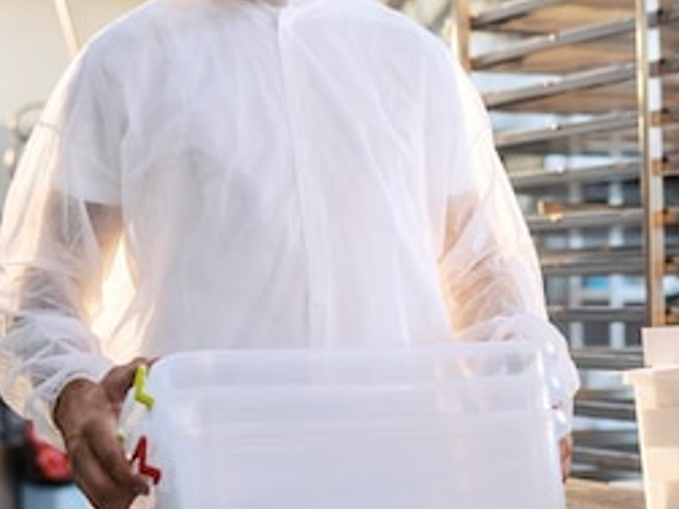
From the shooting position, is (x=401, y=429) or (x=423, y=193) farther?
(x=423, y=193)

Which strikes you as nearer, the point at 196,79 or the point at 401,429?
the point at 401,429

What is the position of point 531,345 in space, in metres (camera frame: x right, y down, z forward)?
(0.19, 0.09, 1.73)

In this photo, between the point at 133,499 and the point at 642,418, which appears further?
the point at 642,418

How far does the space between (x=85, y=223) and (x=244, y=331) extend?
0.22 meters

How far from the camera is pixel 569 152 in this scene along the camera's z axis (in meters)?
2.97

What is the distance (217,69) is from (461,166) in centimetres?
34

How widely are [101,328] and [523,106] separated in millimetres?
1037

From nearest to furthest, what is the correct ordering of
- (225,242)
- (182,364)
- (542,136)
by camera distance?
(182,364) → (225,242) → (542,136)

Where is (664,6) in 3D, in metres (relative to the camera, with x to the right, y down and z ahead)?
(0.46, -0.35, 2.47)

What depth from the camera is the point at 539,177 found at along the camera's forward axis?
2796mm

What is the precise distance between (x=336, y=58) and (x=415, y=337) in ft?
1.08

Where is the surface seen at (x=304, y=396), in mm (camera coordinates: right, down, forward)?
(-32, 127, 1558)

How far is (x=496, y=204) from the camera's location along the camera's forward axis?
208 centimetres

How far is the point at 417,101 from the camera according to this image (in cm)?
202

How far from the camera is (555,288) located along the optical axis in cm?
674

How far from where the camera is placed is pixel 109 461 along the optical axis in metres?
1.63

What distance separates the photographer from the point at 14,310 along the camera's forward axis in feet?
6.15

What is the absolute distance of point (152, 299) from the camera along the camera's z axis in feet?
6.17

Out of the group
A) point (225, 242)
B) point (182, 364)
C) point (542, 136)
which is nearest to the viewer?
point (182, 364)

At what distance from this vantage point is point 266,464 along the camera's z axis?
154 cm

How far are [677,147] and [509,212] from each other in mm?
780

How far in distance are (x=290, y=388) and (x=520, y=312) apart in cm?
49
